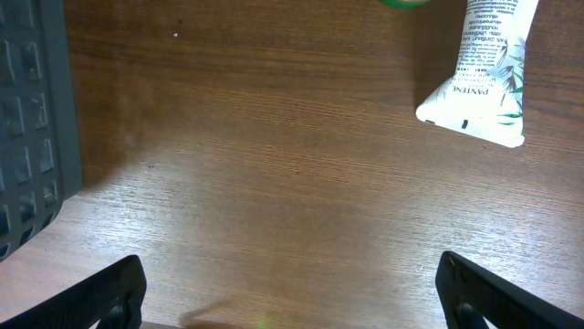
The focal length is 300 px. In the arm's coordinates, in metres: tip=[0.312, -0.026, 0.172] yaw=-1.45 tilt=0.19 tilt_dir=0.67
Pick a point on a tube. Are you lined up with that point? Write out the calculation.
Tube: pixel (473, 105)
Where the gripper would land: (312, 143)
Error right in the image ≈ 0.114 m
Error up in the image ≈ 0.042 m
Image right, in the arm's axes = (cos(yaw), sin(yaw)) = (cos(-1.45), sin(-1.45)) = (0.121, -0.993)
Image up, in the arm's axes = (-sin(yaw), cos(yaw)) = (0.993, 0.121)
Move = error right × image right + error up × image up = 0.114 × (0.121, -0.993) + 0.042 × (0.993, 0.121) = (0.056, -0.108) m
New position = tip + move = (0.312, -0.026) + (0.056, -0.108) = (0.368, -0.134) m
Length of the move = √(0.056² + (-0.108)²) = 0.122 m
Lined up (within 0.02 m)? 0.122 ≥ 0.02, so no
